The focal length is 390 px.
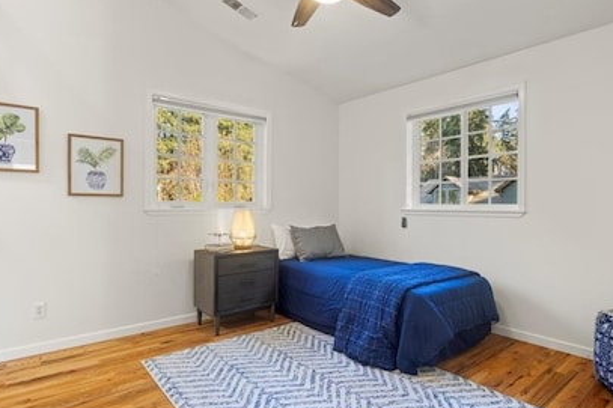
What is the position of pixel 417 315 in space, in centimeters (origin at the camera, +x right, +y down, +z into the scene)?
(77, 76, 259)

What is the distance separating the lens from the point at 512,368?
265 centimetres

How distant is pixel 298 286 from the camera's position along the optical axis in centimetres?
375

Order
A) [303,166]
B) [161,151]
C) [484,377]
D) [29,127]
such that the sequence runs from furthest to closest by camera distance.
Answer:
[303,166], [161,151], [29,127], [484,377]

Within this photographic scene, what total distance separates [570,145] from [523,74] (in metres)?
0.73

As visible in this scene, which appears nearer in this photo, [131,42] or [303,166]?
[131,42]

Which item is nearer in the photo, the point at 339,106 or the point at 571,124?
the point at 571,124

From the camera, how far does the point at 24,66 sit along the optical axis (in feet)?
10.2

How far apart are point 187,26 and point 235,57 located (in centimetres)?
52

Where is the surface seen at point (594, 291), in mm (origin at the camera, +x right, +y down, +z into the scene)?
(2147, 651, 2718)

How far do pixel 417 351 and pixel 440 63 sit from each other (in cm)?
261

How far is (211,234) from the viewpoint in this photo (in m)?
3.96

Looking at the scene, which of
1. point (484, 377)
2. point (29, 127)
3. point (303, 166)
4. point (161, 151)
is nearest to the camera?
point (484, 377)

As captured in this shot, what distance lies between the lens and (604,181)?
8.81ft

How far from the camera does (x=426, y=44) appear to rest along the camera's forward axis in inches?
134

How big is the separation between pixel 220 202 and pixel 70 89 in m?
1.57

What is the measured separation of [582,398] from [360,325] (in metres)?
1.44

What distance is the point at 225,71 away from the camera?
4045 mm

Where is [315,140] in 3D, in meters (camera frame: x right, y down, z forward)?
(0.13, -0.76, 4.75)

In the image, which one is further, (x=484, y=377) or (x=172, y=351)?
(x=172, y=351)

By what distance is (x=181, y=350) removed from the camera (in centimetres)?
314

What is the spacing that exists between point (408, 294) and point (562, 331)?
1366 millimetres

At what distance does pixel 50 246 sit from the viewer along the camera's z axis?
317cm
